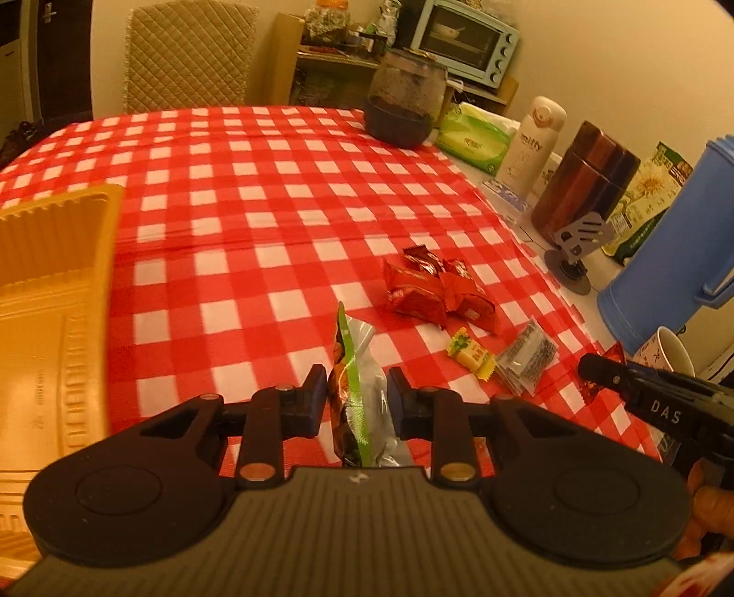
which farther the spot at pixel column 230, row 349 or the spot at pixel column 433, row 162: the spot at pixel column 433, row 162
farther object (the spot at pixel column 264, row 304 | the spot at pixel column 569, row 67): the spot at pixel column 569, row 67
less depth (the spot at pixel column 326, row 247 vs the spot at pixel column 124, row 81): the spot at pixel column 326, row 247
depth reading for the spot at pixel column 589, row 171: 0.386 m
